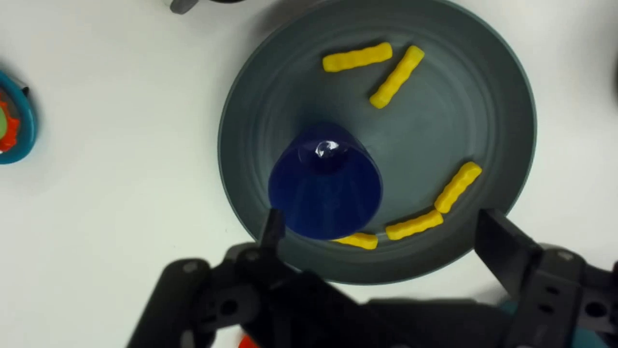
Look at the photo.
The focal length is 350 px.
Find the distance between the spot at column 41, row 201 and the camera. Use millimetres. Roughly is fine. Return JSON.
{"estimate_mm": 349}
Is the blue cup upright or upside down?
Upside down
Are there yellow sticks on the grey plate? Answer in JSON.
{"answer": "yes"}
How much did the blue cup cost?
The photo doesn't show what the blue cup cost.
